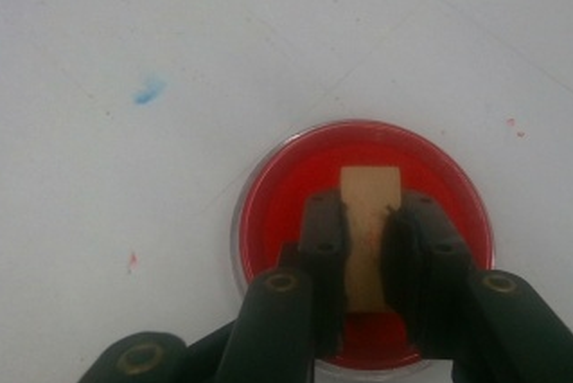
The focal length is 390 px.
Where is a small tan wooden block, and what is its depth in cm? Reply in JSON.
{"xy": [370, 184], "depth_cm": 9.5}
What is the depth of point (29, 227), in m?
0.120
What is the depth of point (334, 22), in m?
0.159
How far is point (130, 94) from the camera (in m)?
0.138
